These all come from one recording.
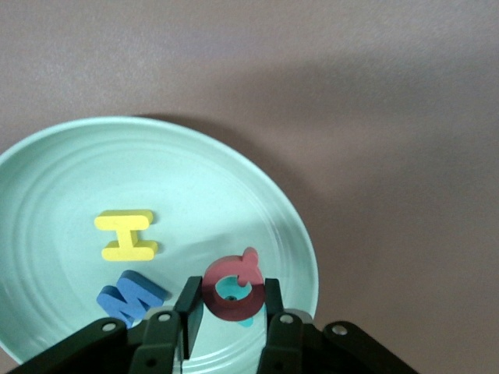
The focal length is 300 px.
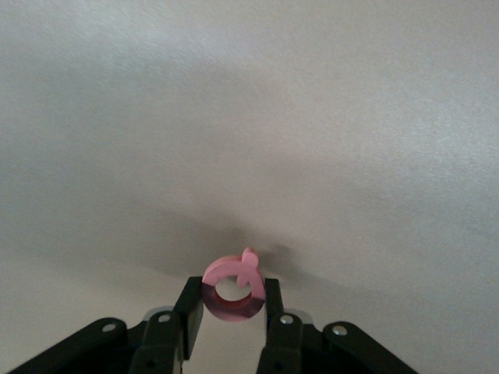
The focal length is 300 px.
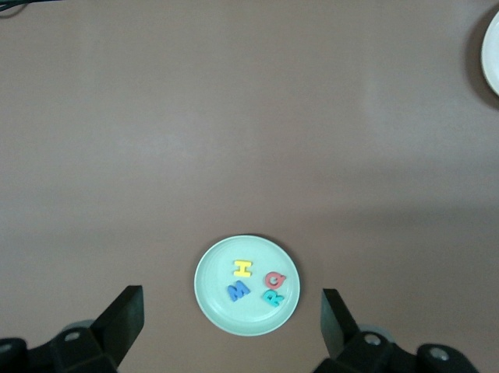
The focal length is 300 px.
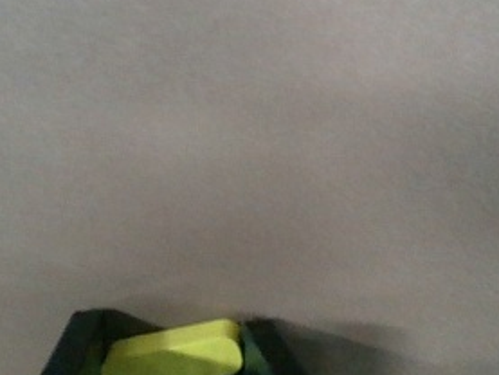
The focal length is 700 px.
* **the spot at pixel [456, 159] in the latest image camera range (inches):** 5.5
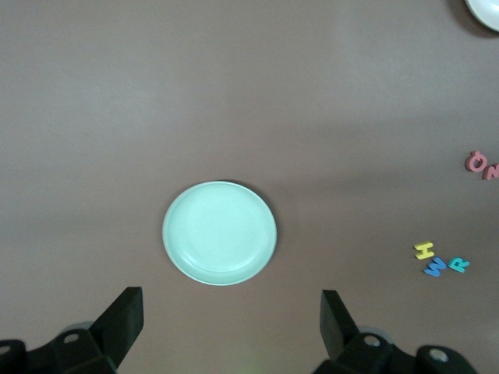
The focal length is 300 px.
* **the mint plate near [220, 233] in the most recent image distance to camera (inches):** 22.0
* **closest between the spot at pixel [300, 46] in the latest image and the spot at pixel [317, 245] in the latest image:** spot at pixel [300, 46] in the latest image
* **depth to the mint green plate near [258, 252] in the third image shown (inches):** 22.7
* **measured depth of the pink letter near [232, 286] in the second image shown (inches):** 7.2
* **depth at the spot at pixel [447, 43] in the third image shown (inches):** 20.5
